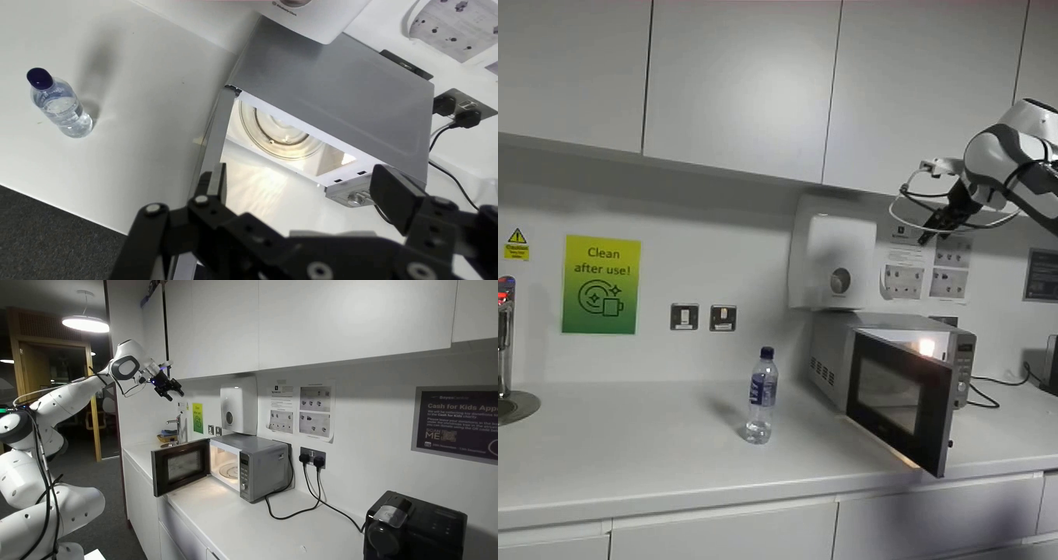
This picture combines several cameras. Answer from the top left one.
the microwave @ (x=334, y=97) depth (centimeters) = 54.3
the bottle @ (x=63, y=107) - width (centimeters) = 6.5
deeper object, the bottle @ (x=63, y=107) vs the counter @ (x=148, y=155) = counter
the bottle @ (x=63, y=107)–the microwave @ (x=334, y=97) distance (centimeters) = 51.7
